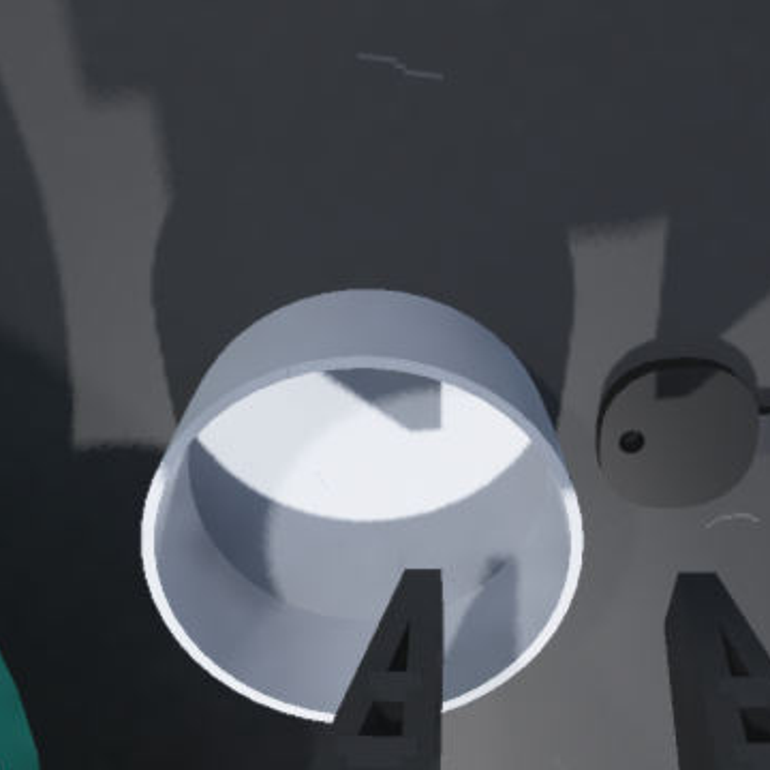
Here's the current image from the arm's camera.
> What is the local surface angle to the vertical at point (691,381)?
Approx. 90°
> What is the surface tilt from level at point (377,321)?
Approx. 89°
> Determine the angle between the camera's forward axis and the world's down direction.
Approx. 25°
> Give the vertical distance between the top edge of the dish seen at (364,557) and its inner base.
Approx. 2.1 cm
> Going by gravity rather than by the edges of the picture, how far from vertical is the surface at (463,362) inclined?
Approx. 0°
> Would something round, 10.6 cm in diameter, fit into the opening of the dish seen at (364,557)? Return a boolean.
False
